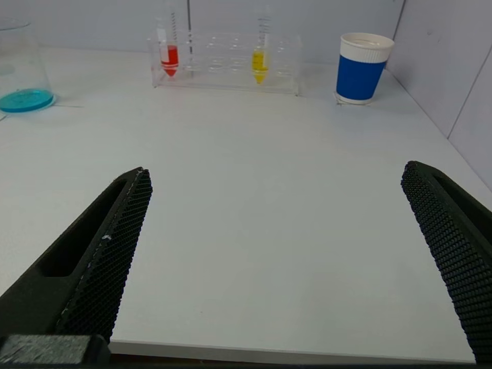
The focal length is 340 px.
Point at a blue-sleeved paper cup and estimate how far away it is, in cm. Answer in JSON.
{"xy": [365, 47], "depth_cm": 45.9}
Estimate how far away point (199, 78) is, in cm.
54.8
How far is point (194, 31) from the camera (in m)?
0.654
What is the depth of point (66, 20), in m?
0.646
